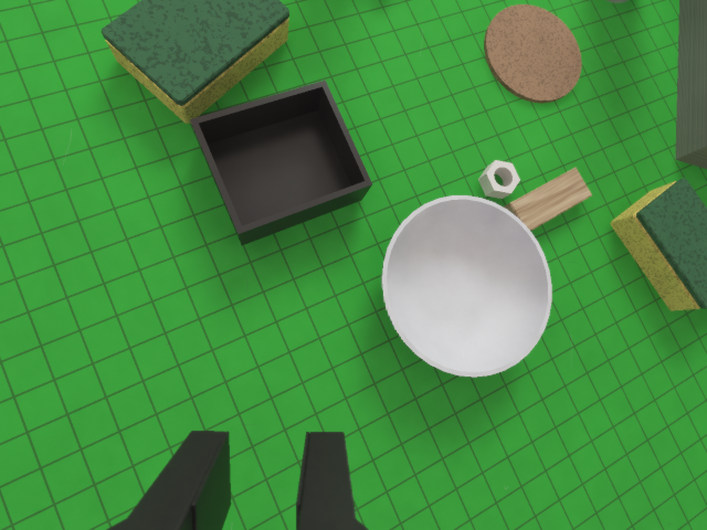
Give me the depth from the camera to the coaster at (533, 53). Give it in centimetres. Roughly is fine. Approximately 37 cm.
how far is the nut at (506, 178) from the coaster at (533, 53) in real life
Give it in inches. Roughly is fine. Approximately 5 in.
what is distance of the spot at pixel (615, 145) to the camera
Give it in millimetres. Approximately 377 mm.
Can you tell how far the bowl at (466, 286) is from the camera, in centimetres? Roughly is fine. Approximately 32 cm.
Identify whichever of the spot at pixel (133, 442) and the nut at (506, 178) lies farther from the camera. The nut at (506, 178).
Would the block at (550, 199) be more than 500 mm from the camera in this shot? No.
